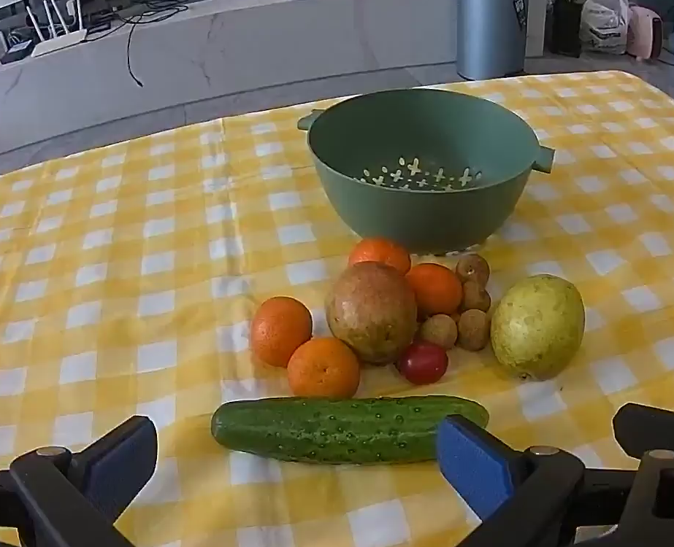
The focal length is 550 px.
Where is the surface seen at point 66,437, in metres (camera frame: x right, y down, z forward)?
(-0.184, 0.112, 0.327)

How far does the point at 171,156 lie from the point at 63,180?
14.2cm

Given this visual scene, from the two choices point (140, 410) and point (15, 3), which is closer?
point (140, 410)

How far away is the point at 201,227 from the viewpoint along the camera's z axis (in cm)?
50.2

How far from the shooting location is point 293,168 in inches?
22.50

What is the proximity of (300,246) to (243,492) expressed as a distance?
0.761 feet

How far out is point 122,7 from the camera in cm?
174.0

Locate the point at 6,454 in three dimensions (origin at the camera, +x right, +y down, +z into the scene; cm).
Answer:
(-23.0, 12.6, 31.5)

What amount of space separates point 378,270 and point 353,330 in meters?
0.042

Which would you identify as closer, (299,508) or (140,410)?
(299,508)

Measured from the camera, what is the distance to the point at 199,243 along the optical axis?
48.3cm

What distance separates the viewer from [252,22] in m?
1.669

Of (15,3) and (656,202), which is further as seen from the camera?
(15,3)

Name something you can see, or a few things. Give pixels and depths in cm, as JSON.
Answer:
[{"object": "brownish round fruit", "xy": [372, 313], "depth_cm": 33.3}, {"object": "empty green colander", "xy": [422, 173], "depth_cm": 54.8}, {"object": "cherry tomato", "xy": [423, 362], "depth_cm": 34.4}, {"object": "cucumber", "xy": [338, 429], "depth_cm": 29.2}, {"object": "yellow-green pear", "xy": [537, 326], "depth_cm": 32.3}]

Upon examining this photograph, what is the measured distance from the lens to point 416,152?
546 millimetres

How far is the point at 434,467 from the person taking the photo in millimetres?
302

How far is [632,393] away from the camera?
0.331 m

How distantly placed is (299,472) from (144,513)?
96 millimetres
